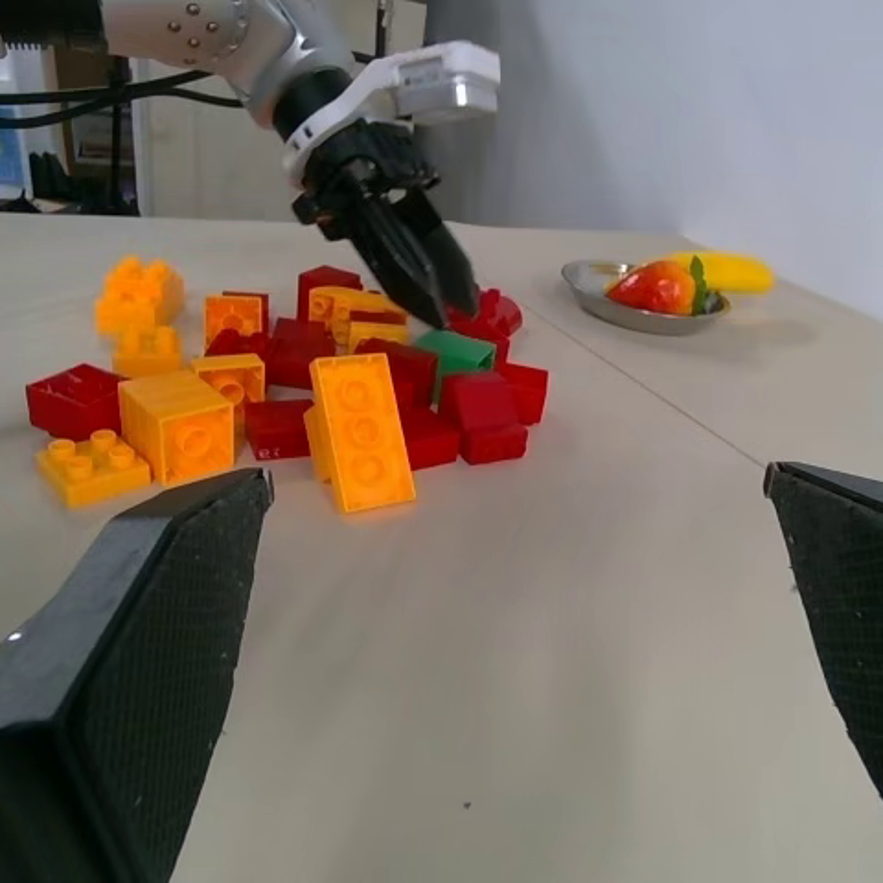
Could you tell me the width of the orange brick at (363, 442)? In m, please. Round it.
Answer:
0.03 m
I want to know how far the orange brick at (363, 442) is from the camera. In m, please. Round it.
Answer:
0.31 m
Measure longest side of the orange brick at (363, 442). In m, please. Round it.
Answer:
0.06 m
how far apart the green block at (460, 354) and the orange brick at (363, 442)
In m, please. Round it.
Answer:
0.11 m
